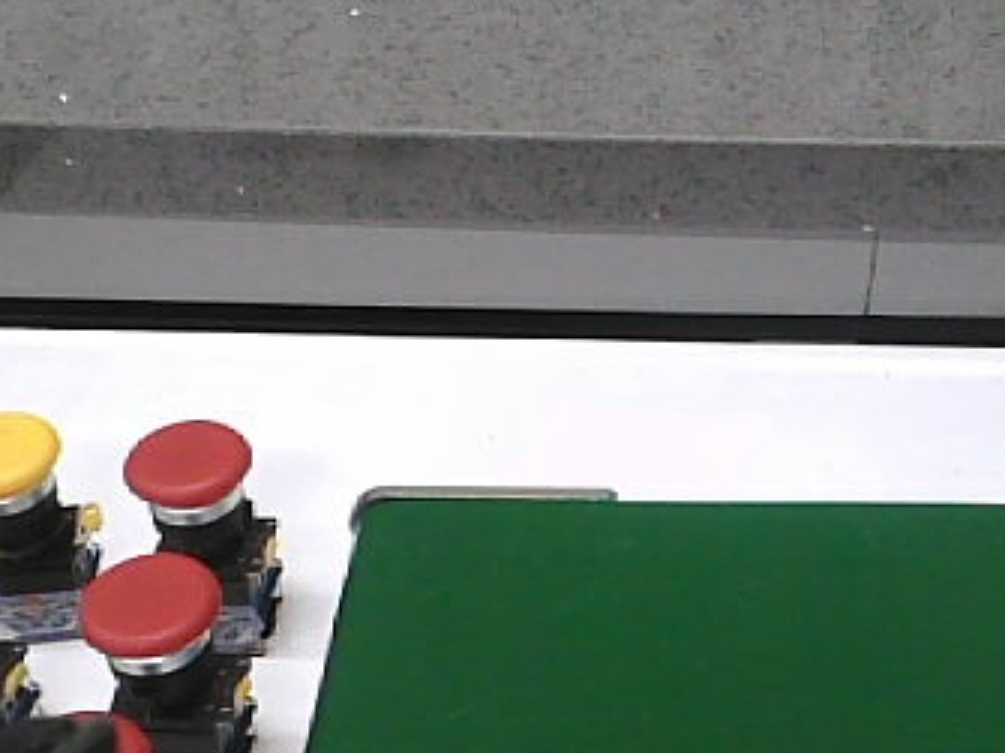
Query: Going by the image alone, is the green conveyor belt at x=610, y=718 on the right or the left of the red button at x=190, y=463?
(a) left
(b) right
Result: (b)
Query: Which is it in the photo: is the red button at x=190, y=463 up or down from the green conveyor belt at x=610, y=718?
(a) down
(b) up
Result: (b)
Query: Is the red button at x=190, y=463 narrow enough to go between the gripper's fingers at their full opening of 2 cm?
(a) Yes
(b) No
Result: (b)
